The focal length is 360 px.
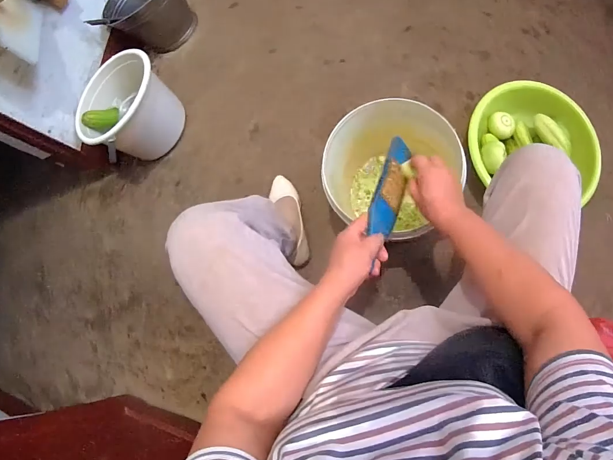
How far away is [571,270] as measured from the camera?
1.231 feet

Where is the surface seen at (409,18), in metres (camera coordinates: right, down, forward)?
(0.318, -0.679, 0.958)

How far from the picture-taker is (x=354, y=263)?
43.8 cm

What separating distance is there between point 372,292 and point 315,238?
18.6cm

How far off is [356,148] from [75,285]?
1119 mm

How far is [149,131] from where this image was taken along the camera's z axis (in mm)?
845

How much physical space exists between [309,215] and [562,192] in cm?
58.1

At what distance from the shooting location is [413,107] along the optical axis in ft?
2.036

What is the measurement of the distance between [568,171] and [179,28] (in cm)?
125.8

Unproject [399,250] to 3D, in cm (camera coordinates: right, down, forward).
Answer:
(21.7, 4.9, 81.3)

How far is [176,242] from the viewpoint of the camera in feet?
1.507

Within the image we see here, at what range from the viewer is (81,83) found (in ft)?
2.901

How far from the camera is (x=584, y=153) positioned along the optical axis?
60.4cm

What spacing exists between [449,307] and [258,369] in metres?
0.293

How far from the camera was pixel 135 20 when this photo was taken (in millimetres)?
999

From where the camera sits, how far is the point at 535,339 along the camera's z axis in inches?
11.37

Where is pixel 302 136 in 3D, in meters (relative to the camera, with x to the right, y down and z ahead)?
(-0.012, -0.249, 0.931)

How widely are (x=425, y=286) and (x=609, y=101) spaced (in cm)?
77.4
